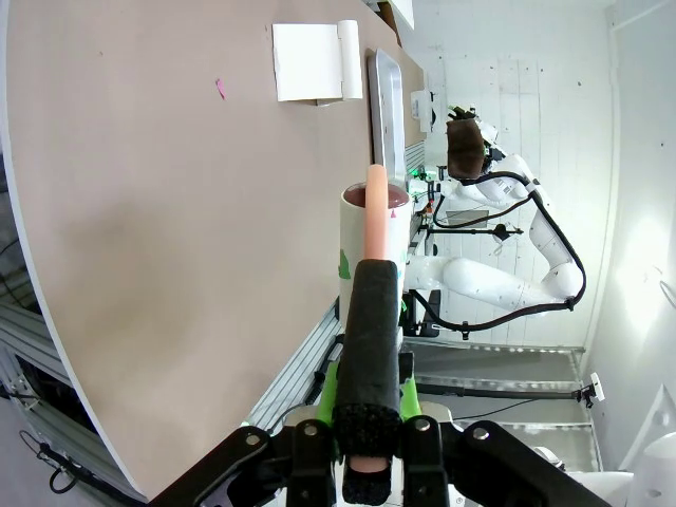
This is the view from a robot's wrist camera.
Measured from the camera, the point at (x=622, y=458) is 2.32 m away.
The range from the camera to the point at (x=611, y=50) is 2.69 m.
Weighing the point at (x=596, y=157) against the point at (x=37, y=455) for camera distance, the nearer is the point at (x=37, y=455).
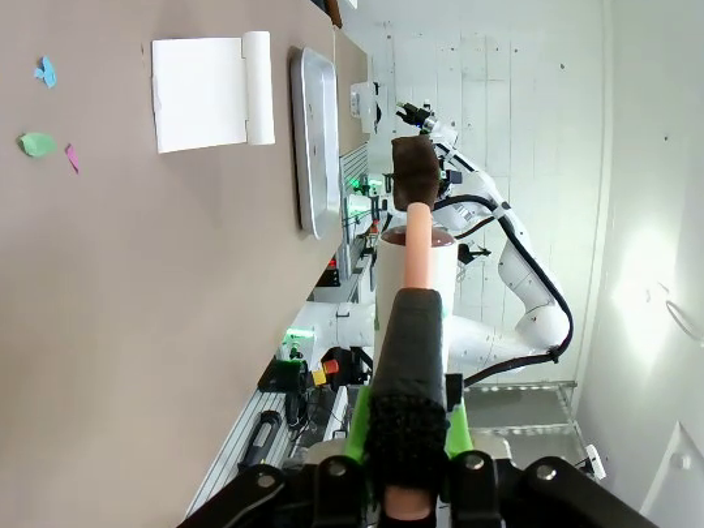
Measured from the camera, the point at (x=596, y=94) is 3.40 m away.
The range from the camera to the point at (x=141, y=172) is 0.37 m.
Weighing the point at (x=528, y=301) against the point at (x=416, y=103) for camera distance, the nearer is the point at (x=528, y=301).
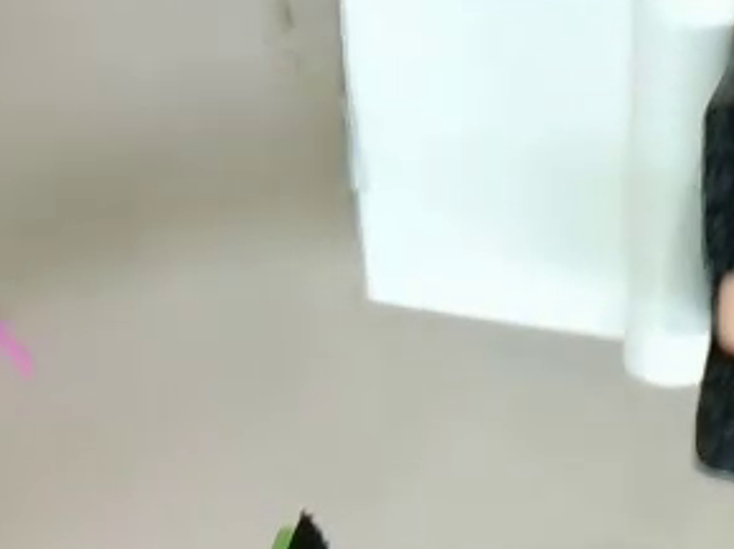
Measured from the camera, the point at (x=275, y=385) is 0.30 m away.
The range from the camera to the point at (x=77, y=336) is 0.27 m.
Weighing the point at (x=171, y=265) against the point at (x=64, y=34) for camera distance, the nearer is the point at (x=64, y=34).
